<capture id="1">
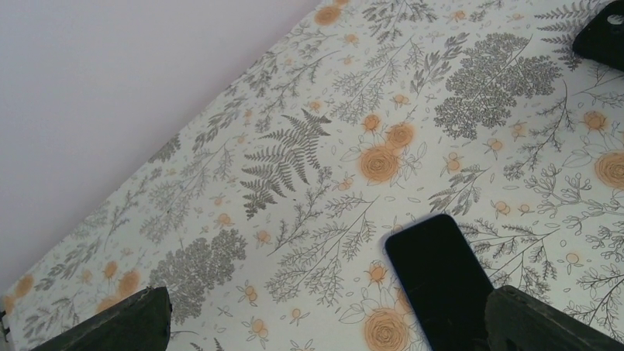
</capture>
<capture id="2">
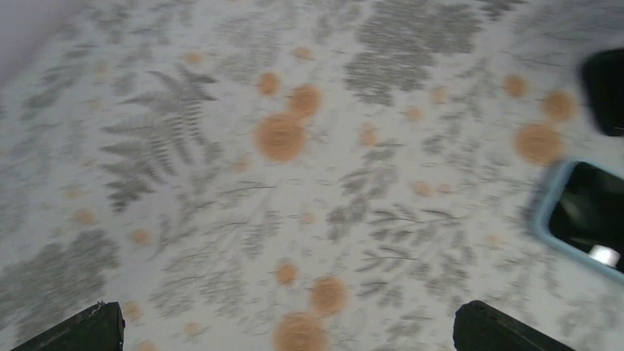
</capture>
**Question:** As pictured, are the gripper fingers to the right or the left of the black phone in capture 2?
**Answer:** Left.

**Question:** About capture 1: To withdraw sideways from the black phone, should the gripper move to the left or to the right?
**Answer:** Left.

